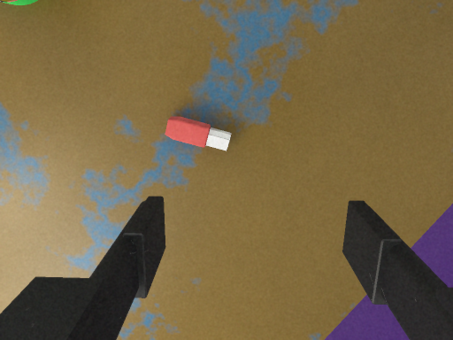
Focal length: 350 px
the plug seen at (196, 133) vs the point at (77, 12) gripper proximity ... The plug seen at (196, 133)
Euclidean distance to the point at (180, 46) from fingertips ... 135 mm
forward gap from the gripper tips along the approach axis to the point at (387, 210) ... 104 mm
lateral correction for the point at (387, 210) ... 106 mm right
